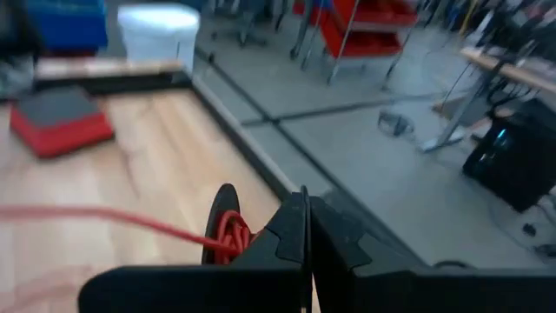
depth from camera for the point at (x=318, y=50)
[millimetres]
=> 3273 millimetres.
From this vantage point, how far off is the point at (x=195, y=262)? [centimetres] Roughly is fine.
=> Around 34 centimetres.
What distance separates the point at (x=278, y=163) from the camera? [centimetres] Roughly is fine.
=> 173 centimetres.
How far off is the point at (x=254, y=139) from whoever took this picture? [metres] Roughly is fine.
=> Roughly 1.88 metres.
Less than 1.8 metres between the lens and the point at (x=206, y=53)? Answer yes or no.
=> No
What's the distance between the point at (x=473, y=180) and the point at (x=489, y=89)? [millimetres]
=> Roughly 664 millimetres in a straight line.
